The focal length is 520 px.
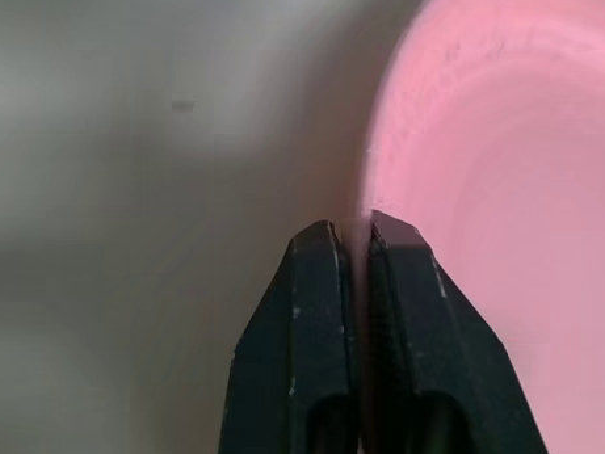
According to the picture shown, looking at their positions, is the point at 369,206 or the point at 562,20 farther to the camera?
the point at 562,20

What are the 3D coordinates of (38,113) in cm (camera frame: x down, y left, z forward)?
(-2.4, 5.6, 10.7)

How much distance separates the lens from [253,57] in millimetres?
127

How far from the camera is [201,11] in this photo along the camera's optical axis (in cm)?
12.5

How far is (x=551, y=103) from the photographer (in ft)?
0.510

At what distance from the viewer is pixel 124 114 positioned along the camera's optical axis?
11.3 cm

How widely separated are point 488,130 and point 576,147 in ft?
0.129

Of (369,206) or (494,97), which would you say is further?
(494,97)

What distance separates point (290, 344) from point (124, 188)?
0.203 feet

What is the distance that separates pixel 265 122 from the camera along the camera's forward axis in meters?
0.124

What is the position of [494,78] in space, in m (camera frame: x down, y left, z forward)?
(-0.041, -0.053, 0.142)

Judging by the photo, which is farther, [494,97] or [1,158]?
[494,97]

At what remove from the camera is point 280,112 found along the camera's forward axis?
12.6 cm

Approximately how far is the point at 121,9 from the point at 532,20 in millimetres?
112

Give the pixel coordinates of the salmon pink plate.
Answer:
[561, 223]

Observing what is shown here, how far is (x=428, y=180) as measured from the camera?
0.400ft

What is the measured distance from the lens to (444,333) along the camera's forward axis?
0.067 m
